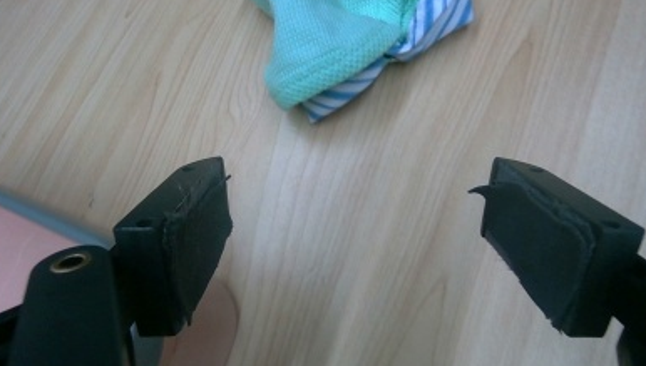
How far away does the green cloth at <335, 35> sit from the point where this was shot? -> Estimated at 19.2 cm.
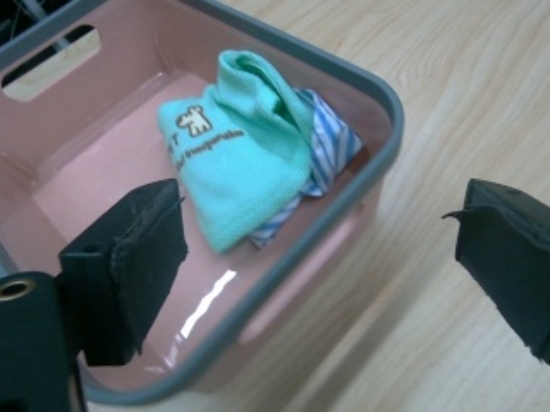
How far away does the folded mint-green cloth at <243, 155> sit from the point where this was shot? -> Estimated at 23.9 cm.
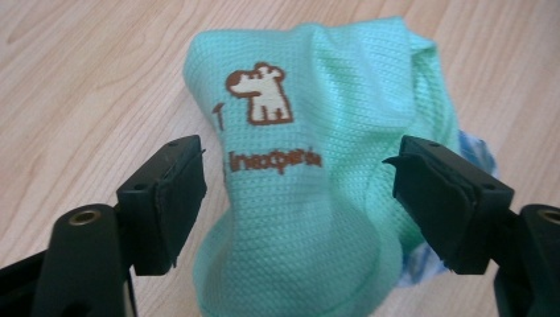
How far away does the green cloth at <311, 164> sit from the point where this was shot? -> Estimated at 9.7 cm.
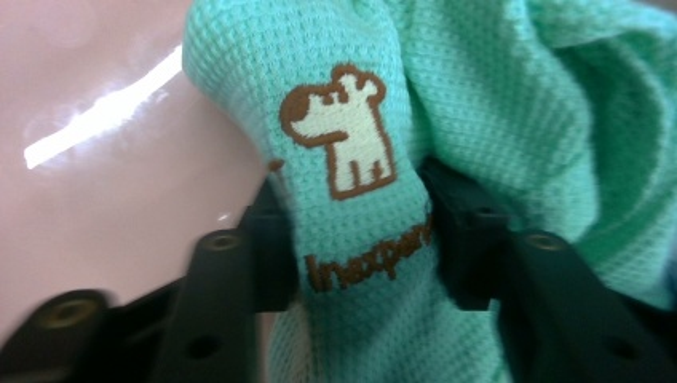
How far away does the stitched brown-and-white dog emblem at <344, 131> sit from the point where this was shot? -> Estimated at 7.5 cm.
